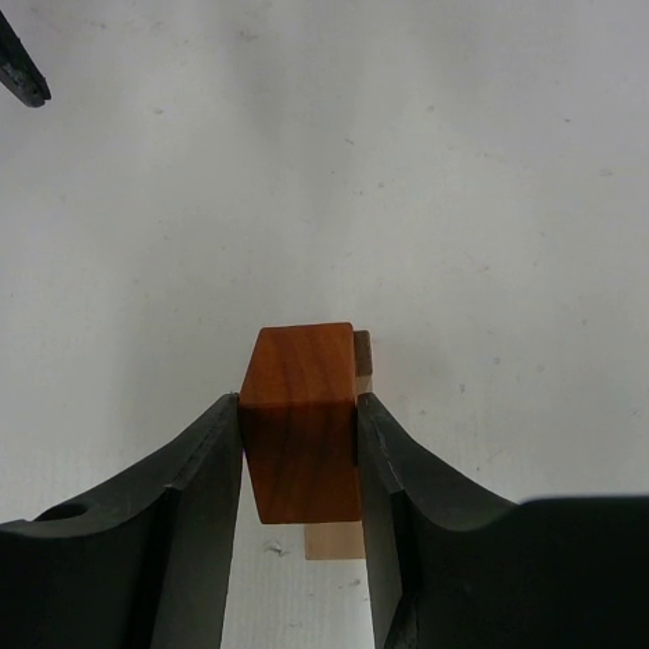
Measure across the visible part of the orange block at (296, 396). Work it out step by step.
True span ≈ 5.7 cm
Edges: (294, 326), (301, 521)
Span in pixels = √((301 − 294)² + (521 − 326)²) = 195 px
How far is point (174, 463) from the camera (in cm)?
9.6
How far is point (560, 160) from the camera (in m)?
0.265
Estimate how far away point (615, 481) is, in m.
0.226
